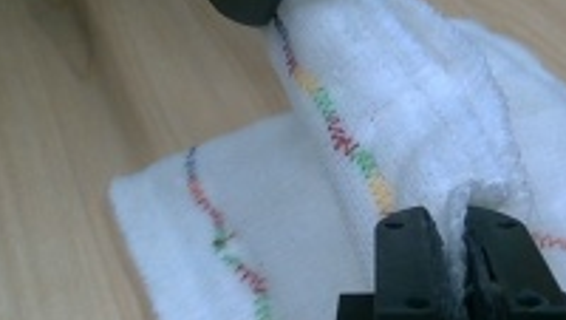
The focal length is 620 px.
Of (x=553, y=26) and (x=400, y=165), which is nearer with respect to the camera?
(x=400, y=165)

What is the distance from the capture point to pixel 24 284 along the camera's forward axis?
0.196 meters

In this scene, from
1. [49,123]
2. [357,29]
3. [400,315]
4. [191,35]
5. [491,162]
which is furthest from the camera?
[191,35]

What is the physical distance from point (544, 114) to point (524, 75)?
0.016 meters

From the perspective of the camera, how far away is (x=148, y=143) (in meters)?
0.229

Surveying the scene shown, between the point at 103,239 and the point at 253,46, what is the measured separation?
9.9 cm

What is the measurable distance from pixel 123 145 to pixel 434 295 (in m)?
0.174

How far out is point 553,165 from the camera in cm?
15.8

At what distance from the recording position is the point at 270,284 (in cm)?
18.2

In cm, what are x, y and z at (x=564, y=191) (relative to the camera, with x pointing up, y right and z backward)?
(-0.8, 7.4, -15.3)

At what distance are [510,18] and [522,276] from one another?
8.09 inches

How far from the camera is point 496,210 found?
0.332ft

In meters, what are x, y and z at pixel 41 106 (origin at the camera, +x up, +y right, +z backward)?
(0.019, -0.086, -0.246)

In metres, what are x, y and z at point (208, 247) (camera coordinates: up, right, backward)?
(-0.027, -0.022, -0.196)

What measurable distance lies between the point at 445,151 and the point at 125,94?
16.6 centimetres

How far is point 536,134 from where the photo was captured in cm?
16.5

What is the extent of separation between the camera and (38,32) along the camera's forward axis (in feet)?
0.905

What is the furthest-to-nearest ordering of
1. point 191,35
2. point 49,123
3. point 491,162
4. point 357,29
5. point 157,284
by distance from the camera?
point 191,35 → point 49,123 → point 157,284 → point 357,29 → point 491,162

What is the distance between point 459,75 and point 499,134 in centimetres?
1.7

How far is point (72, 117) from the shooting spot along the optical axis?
0.241 metres

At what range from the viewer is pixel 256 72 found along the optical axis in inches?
9.74

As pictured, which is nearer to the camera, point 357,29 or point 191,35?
point 357,29

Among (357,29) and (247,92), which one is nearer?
(357,29)
